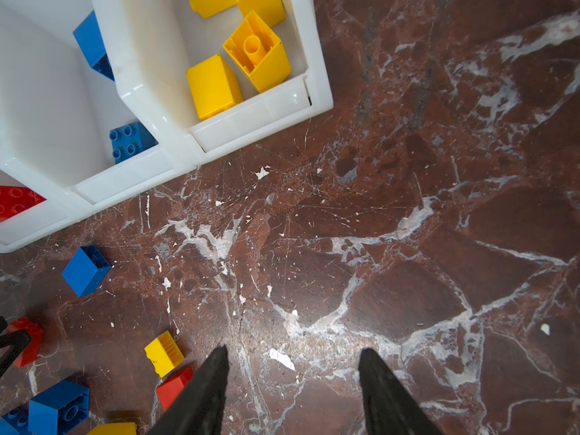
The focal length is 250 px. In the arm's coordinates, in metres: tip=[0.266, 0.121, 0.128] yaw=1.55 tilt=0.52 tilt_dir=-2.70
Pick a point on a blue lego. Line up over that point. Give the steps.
Blue lego: pixel (87, 268)
Going straight down, the gripper lands at: (323, 280)
Gap right in the picture ≈ -0.238 m
Gap up in the picture ≈ 0.002 m
Picture right, in the arm's axes = (cos(yaw), sin(yaw)) = (cos(1.55), sin(1.55)) = (0.021, 1.000)
Picture up, in the arm's axes = (-sin(yaw), cos(yaw)) = (-1.000, 0.021)
Move = gap right × picture right + gap up × picture up = -0.238 × (0.021, 1.000) + 0.002 × (-1.000, 0.021) = (-0.007, -0.238) m
Target = tip + move = (0.266, 0.121) + (-0.007, -0.238) = (0.259, -0.117) m
Distance to move = √((-0.007)² + (-0.238)²) = 0.238 m
Already lined up (within 0.02 m)? 0.238 ≥ 0.02, so no
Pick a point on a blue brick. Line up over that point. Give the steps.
Blue brick: pixel (131, 138)
Going straight down, the gripper lands at: (323, 280)
Gap right in the picture ≈ -0.174 m
Gap up in the picture ≈ 0.119 m
Picture right, in the arm's axes = (cos(yaw), sin(yaw)) = (cos(1.55), sin(1.55)) = (0.021, 1.000)
Picture up, in the arm's axes = (-sin(yaw), cos(yaw)) = (-1.000, 0.021)
Move = gap right × picture right + gap up × picture up = -0.174 × (0.021, 1.000) + 0.119 × (-1.000, 0.021) = (-0.123, -0.172) m
Target = tip + move = (0.266, 0.121) + (-0.123, -0.172) = (0.143, -0.051) m
Distance to move = √((-0.123)² + (-0.172)²) = 0.211 m
Already lined up (within 0.02 m)? 0.211 ≥ 0.02, so no
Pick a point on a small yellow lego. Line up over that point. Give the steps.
Small yellow lego: pixel (162, 352)
Going straight down, the gripper lands at: (323, 280)
Gap right in the picture ≈ -0.151 m
Gap up in the picture ≈ -0.069 m
Picture right, in the arm's axes = (cos(yaw), sin(yaw)) = (cos(1.55), sin(1.55)) = (0.021, 1.000)
Picture up, in the arm's axes = (-sin(yaw), cos(yaw)) = (-1.000, 0.021)
Move = gap right × picture right + gap up × picture up = -0.151 × (0.021, 1.000) + (-0.069) × (-1.000, 0.021) = (0.066, -0.152) m
Target = tip + move = (0.266, 0.121) + (0.066, -0.152) = (0.332, -0.031) m
Distance to move = √(0.066² + (-0.152)²) = 0.166 m
Already lined up (within 0.02 m)? 0.166 ≥ 0.02, so no
